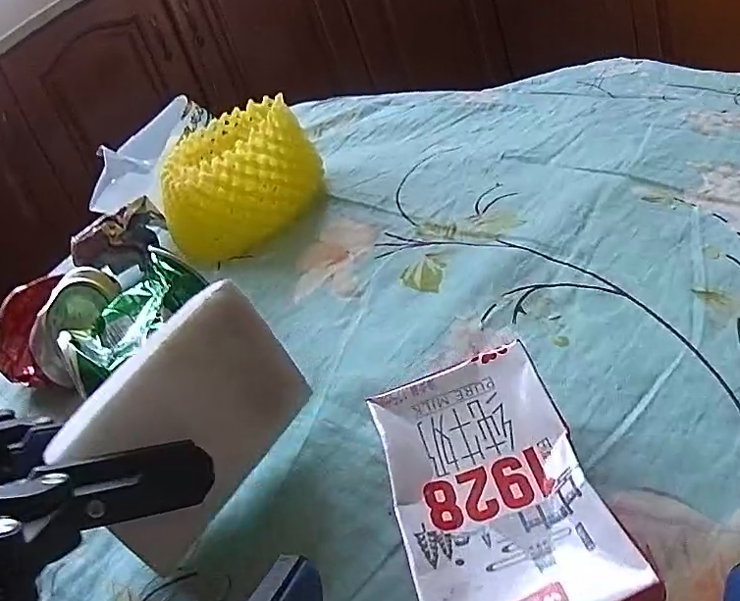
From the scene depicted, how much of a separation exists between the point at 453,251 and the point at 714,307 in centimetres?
11.8

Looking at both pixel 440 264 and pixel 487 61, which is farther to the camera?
pixel 487 61

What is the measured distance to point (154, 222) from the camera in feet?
1.271

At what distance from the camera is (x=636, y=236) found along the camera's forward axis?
233 mm

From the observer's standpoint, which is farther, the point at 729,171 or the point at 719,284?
the point at 729,171

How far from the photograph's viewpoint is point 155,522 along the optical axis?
15.9 cm

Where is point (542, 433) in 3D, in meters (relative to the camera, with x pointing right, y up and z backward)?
(0.042, -0.032, -0.140)

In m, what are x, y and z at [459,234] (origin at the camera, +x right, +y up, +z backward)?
(0.041, 0.031, -0.280)

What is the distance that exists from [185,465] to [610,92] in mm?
507

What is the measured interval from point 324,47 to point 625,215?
1.161 m

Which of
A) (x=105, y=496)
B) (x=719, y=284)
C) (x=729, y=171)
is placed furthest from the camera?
(x=729, y=171)

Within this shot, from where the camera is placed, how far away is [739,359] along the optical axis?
16.3cm

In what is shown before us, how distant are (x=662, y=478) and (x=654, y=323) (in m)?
0.065

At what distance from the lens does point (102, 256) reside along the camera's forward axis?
1.199 ft

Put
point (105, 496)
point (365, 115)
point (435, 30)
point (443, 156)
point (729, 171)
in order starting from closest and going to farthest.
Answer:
1. point (105, 496)
2. point (729, 171)
3. point (443, 156)
4. point (365, 115)
5. point (435, 30)

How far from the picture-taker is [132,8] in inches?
42.08

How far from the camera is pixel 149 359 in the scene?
0.165m

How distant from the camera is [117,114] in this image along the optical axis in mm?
1150

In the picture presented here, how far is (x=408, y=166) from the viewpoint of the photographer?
0.366m

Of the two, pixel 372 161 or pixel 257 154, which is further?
pixel 372 161

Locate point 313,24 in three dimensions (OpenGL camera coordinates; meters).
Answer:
(-0.150, 0.602, -1.226)

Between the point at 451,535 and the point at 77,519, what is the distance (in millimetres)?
95

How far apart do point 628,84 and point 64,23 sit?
107.6 cm
